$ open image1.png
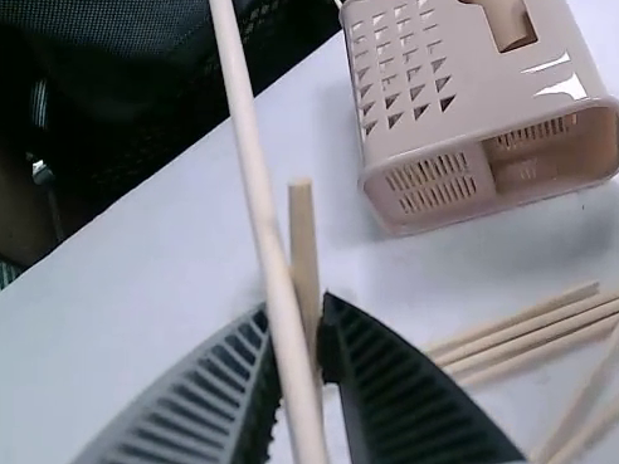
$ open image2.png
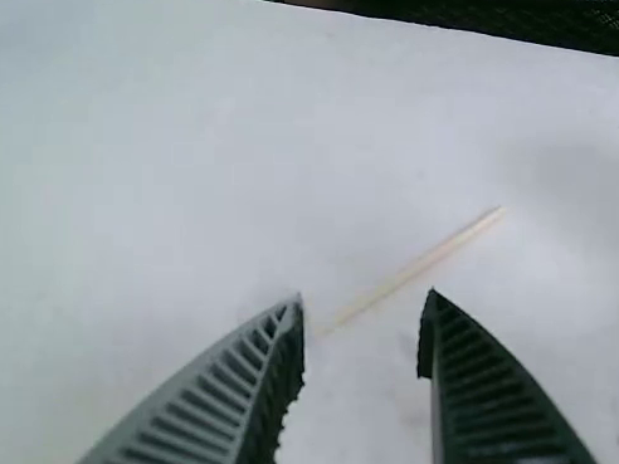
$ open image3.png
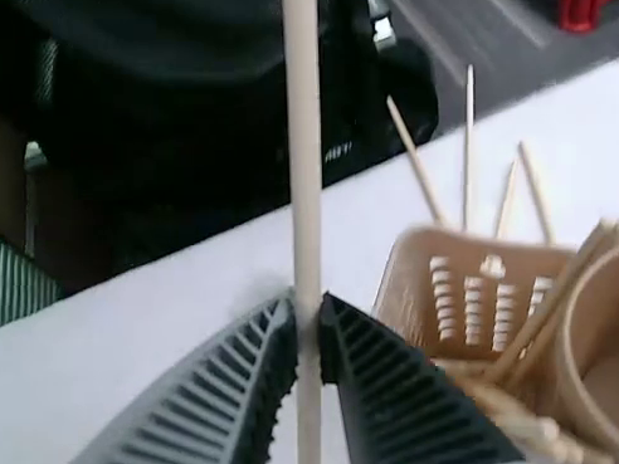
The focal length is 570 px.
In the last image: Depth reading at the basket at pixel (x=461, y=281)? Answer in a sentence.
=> The basket at pixel (x=461, y=281) sits about 27.2 cm away.
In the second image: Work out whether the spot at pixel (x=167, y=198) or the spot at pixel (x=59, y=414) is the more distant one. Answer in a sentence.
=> The spot at pixel (x=167, y=198) is further.
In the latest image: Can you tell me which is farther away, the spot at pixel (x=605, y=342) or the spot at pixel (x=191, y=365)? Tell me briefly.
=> Farther: the spot at pixel (x=605, y=342)
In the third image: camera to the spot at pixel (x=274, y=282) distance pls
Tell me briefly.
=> Approximately 42.4 cm.
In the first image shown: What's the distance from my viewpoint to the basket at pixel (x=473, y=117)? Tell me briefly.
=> Estimated at 28.3 cm.
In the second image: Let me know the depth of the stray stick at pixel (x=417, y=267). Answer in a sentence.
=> It's about 27.7 cm away.
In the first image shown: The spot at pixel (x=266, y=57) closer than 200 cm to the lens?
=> Yes
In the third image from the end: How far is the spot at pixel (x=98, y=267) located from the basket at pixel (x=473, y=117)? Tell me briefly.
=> ~31.4 cm
